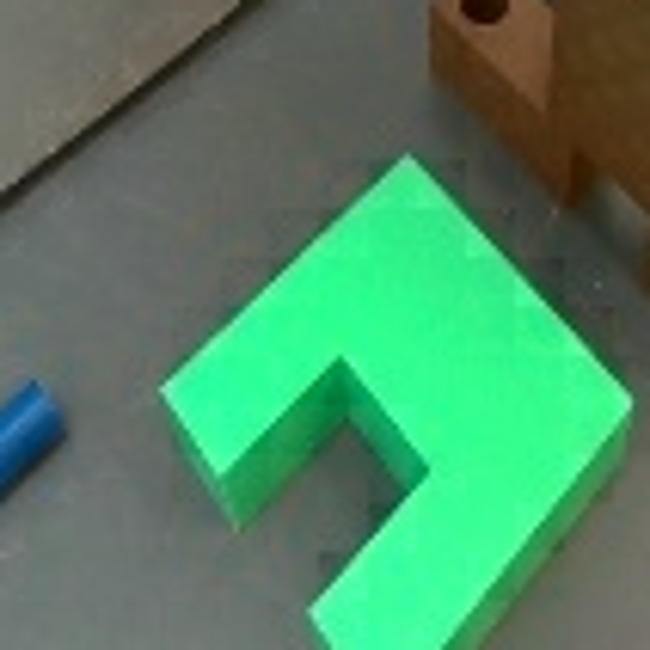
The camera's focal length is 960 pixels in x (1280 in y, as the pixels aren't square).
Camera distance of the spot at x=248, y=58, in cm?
Around 38.7 cm.
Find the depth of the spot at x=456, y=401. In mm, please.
About 283 mm.
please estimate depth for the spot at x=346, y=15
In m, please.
It's roughly 0.392 m from the lens.
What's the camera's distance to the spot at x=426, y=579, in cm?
Maybe 26.2 cm.
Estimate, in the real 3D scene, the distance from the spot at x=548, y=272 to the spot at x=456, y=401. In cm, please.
About 7.1 cm apart.
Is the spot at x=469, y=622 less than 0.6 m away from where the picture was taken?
yes
